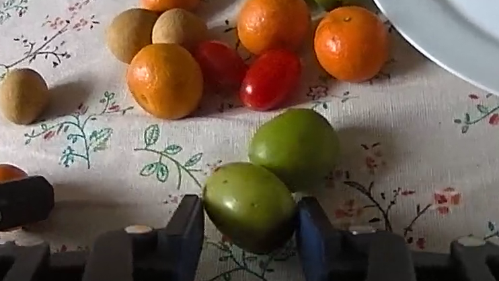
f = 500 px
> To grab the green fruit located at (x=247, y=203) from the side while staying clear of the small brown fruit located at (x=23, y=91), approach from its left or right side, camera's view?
right
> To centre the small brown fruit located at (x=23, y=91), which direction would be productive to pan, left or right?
left
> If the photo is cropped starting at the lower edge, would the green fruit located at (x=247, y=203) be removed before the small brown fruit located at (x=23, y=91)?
yes
